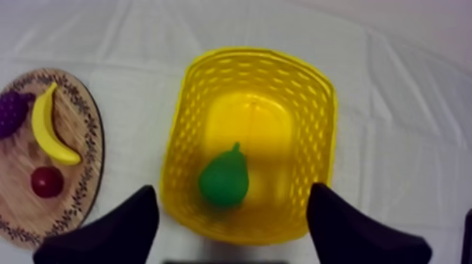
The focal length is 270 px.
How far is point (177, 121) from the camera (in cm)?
29.1
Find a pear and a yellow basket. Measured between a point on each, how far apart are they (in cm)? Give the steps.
Pear: pixel (225, 179), depth: about 31.8 cm
Yellow basket: pixel (179, 140), depth: about 30.4 cm
Gap across the image: about 6.8 cm
Depth gap = 31.8 - 30.4 = 1.4 cm
Total distance = sqrt(gap across the image^2 + depth gap^2) = sqrt(6.8^2 + 1.4^2) = 6.9 cm
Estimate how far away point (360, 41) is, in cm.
44.0
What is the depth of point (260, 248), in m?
0.348
